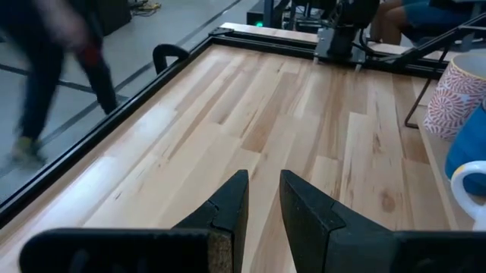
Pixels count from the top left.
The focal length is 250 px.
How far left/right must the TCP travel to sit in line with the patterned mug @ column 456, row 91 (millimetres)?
274 right
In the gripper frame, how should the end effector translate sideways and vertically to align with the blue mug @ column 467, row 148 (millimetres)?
252 right / 53 down
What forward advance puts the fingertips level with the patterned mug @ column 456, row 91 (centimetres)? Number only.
23.5
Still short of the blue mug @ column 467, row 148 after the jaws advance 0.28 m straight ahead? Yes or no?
No
